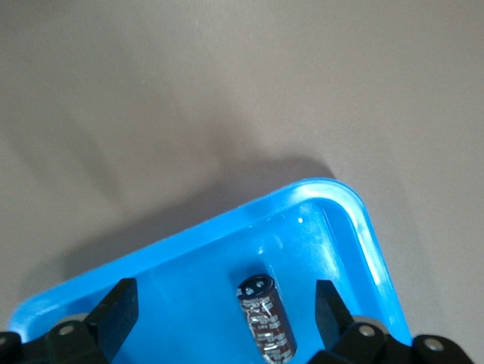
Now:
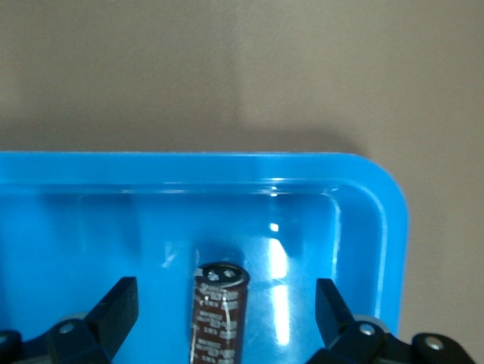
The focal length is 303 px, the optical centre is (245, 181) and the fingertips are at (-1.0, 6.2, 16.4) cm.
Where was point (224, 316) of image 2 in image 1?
[267, 315]
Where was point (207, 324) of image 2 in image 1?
[259, 323]
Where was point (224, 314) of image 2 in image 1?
[266, 313]
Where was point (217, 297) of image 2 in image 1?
[257, 305]
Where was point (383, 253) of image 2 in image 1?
[362, 244]
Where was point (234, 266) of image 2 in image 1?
[260, 276]
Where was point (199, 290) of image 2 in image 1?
[244, 305]
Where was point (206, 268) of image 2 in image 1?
[242, 286]
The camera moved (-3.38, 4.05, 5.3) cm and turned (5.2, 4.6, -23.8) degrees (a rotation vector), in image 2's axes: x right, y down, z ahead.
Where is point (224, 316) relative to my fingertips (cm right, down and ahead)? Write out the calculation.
Same point in image 1: (267, 315)
Lens distortion: small
With the camera's turn undone = (267, 315) rotated by (-5.2, -4.6, 23.8) degrees = (179, 342)
Shift in x = 179 - 224 = -45 px
Pixels from centre = 179 - 245 = -66 px
Depth = (focal length * move right - pixels from centre * move ahead) / shift = (303 * (-3.38) - (-66) * 5.3) / (-45) = (-1024.14 - (-349.8)) / (-45) = -674.34 / (-45) = 15.0 cm
Right of the camera = (x - centre x) * depth / focal length = (224 - 245) * 15.0 / 303 = -1.0 cm
Down from the camera = (y - centre y) * depth / focal length = (316 - 181) * 15.0 / 303 = 6.7 cm
Offset = (right, down, depth) - fingertips = (-1.0, 6.7, 15.0) - (-1.0, 6.2, 16.4) = (0.0, 0.5, -1.4) cm
Would the fingertips close on that exact spot? yes
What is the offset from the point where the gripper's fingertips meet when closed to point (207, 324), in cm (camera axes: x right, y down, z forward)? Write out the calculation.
Same point in image 1: (259, 323)
Lens distortion: small
With the camera's turn undone = (259, 323) rotated by (-5.2, -4.6, 23.8) degrees = (168, 347)
Shift in x = 168 - 207 = -39 px
Pixels from centre = 168 - 245 = -77 px
Depth = (focal length * move right - pixels from centre * move ahead) / shift = (303 * (-3.38) - (-77) * 5.3) / (-39) = (-1024.14 - (-408.1)) / (-39) = -616.04 / (-39) = 15.8 cm
Right of the camera = (x - centre x) * depth / focal length = (207 - 245) * 15.8 / 303 = -2.0 cm
Down from the camera = (y - centre y) * depth / focal length = (324 - 181) * 15.8 / 303 = 7.5 cm
Offset = (right, down, depth) - fingertips = (-2.0, 7.5, 15.8) - (-1.0, 6.2, 16.4) = (-1.0, 1.3, -0.6) cm
Would the fingertips close on that exact spot? maybe
